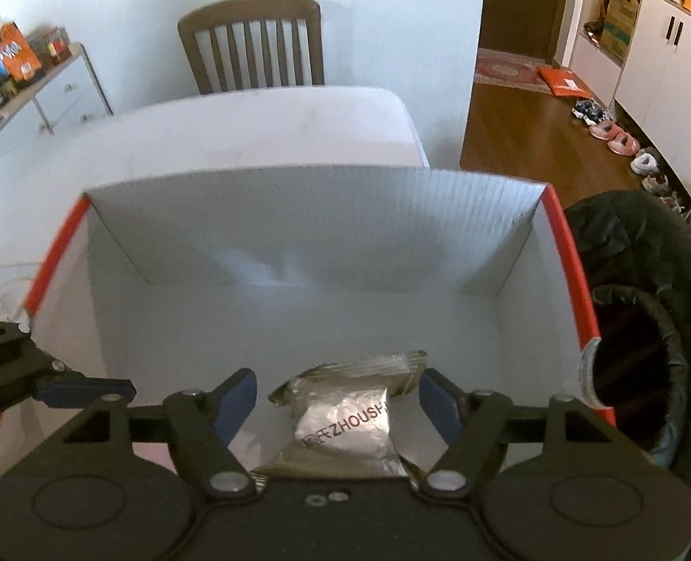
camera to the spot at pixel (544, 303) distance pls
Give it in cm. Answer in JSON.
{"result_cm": 16.7}
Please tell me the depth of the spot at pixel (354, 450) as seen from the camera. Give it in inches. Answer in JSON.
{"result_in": 6.2}
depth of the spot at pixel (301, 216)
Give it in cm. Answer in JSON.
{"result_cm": 20.7}
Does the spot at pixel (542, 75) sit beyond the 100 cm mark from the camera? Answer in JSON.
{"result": true}
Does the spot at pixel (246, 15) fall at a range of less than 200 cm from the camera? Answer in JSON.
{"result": true}
